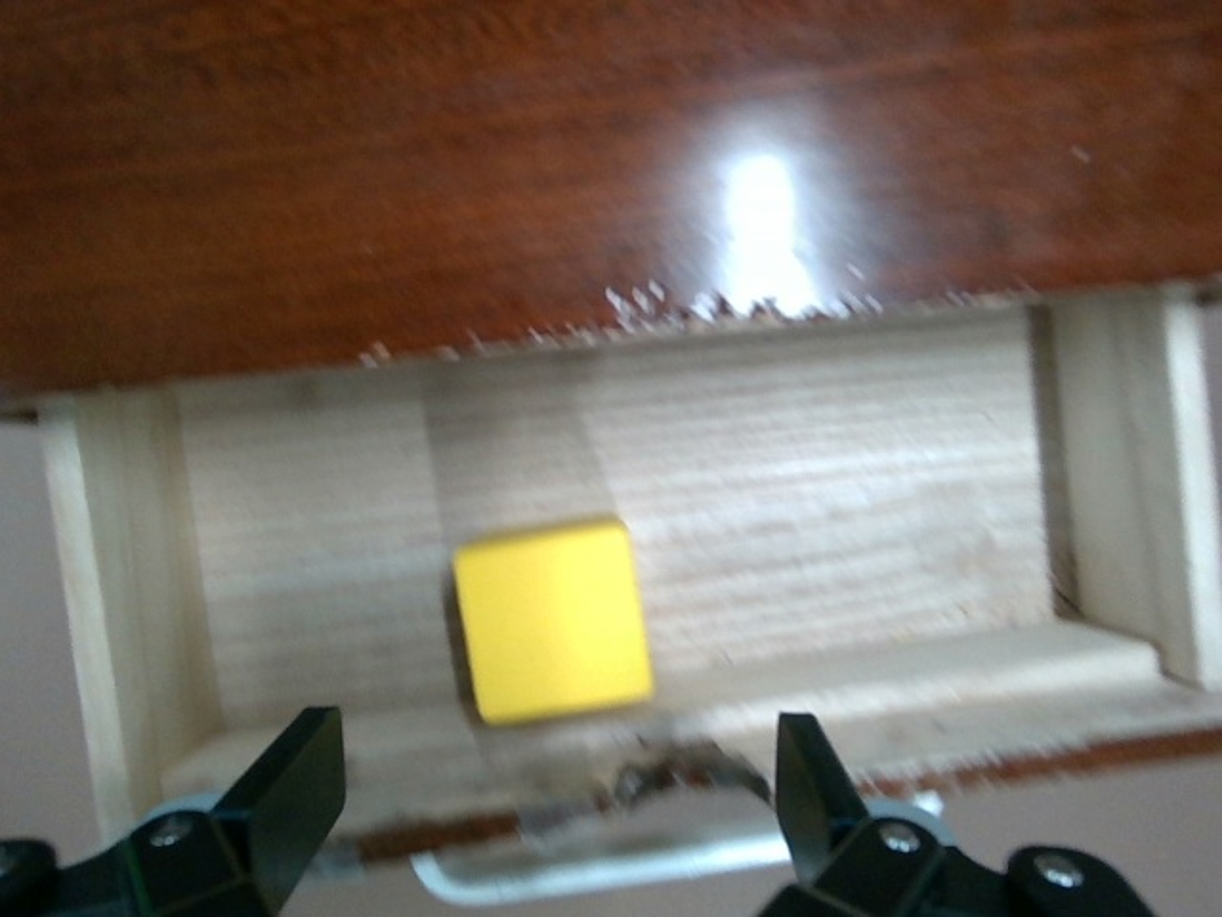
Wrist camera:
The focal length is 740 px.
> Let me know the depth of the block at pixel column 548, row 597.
~206 millimeters
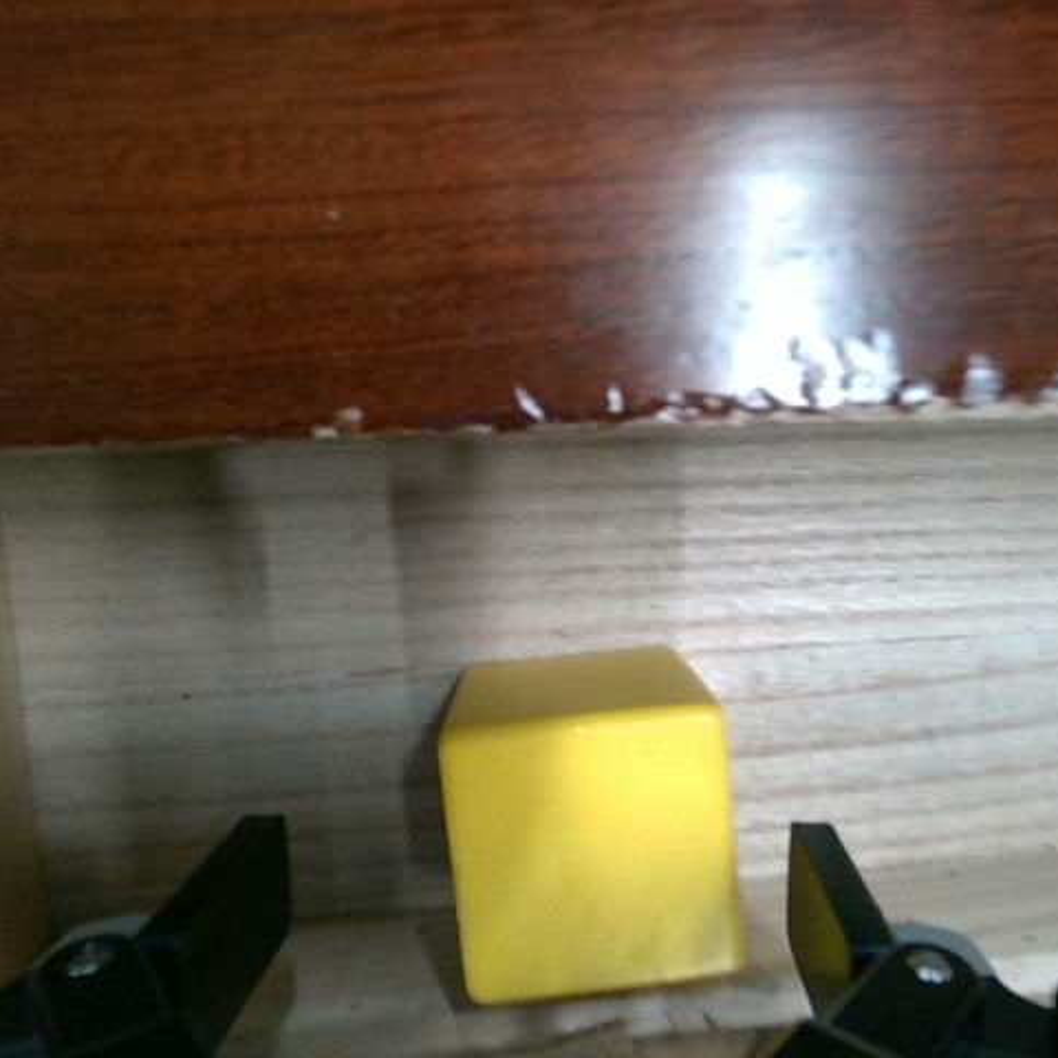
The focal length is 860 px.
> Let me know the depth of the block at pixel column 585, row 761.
~146 millimeters
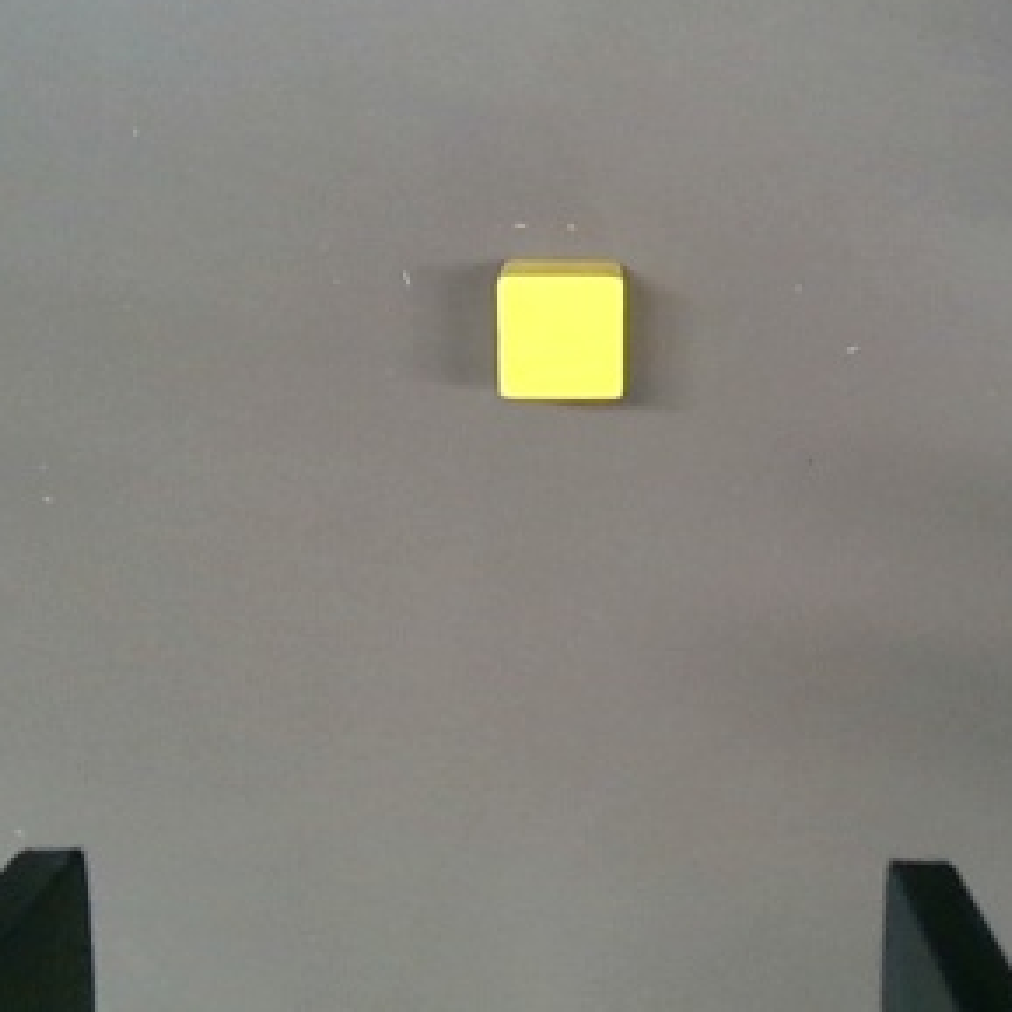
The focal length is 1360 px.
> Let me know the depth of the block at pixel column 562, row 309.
~531 millimeters
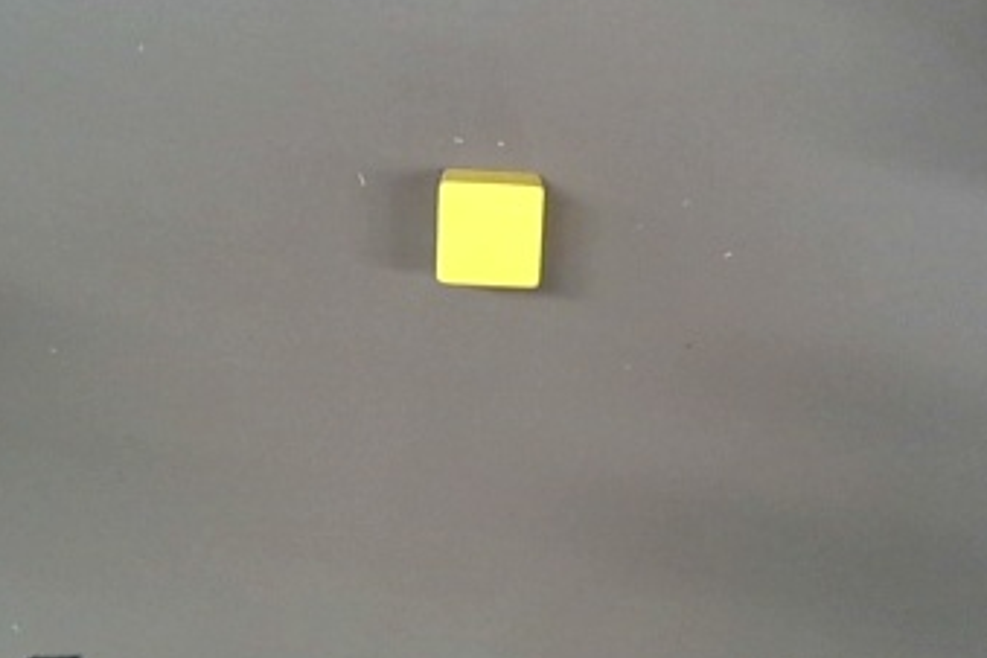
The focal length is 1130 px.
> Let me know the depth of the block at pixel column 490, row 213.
~534 millimeters
